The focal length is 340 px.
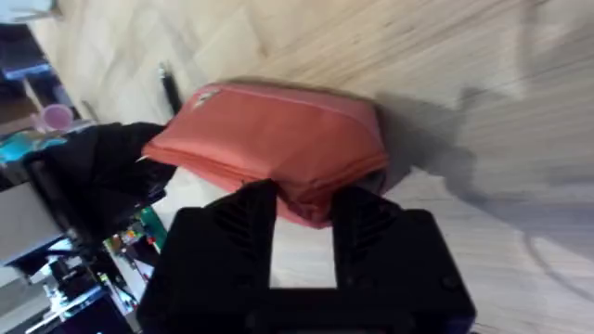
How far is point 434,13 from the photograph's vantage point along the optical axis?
0.175m

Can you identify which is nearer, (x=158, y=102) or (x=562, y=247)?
(x=562, y=247)

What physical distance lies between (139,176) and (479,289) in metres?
0.293

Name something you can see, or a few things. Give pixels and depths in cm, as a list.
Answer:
- bag [269,130]: 22.3 cm

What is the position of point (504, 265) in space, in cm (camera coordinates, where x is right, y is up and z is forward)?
(12.9, -6.6, 21.6)

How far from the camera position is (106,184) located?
1.020 feet

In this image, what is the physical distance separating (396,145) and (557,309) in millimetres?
137

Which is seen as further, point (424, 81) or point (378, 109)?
point (378, 109)

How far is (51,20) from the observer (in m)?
0.675

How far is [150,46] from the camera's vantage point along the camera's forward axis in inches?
16.54

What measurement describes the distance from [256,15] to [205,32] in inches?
3.19

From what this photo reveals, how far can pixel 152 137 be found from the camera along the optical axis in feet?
1.015

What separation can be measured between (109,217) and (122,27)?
0.275m

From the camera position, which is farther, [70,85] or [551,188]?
[70,85]

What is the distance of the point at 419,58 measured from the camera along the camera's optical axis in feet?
0.631

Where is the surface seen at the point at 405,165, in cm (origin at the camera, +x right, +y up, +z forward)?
(7.1, -0.2, 23.4)

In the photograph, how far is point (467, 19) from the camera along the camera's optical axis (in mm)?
166

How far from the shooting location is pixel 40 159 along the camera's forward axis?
0.303m
